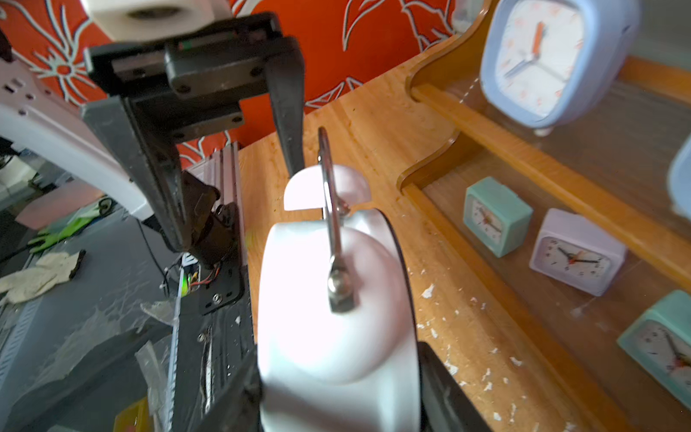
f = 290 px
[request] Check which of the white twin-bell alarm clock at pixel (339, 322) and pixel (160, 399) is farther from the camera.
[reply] pixel (160, 399)
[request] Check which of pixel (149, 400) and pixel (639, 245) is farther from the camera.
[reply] pixel (149, 400)
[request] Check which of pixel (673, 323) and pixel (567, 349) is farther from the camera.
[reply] pixel (567, 349)
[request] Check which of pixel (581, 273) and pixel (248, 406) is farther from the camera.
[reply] pixel (581, 273)
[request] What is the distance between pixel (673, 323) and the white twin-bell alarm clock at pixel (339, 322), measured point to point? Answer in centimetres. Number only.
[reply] 26.8
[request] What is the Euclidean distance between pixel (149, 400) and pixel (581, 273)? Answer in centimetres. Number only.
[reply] 52.0
